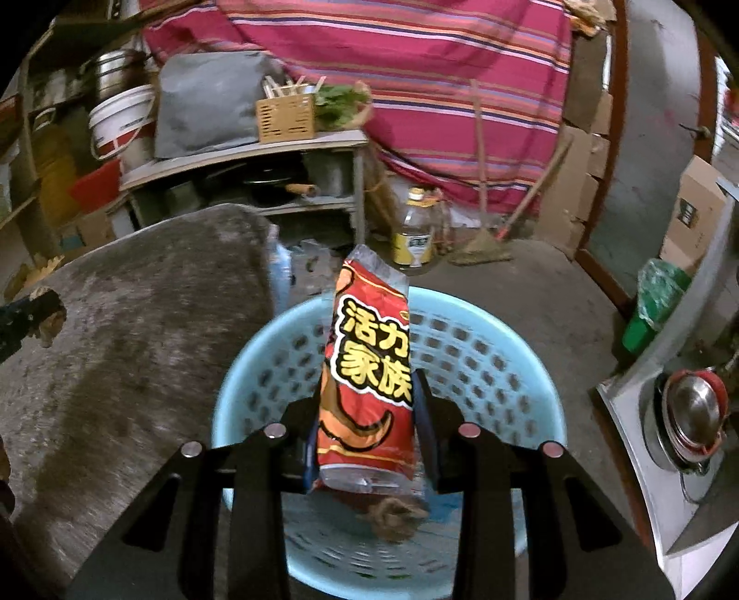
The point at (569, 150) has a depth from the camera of 1019 mm.
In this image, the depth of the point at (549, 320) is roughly 940 mm.
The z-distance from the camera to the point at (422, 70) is 804 mm.
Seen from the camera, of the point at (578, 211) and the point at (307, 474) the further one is the point at (578, 211).
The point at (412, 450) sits 90 mm from the camera.
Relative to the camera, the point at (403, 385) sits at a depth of 106 mm.
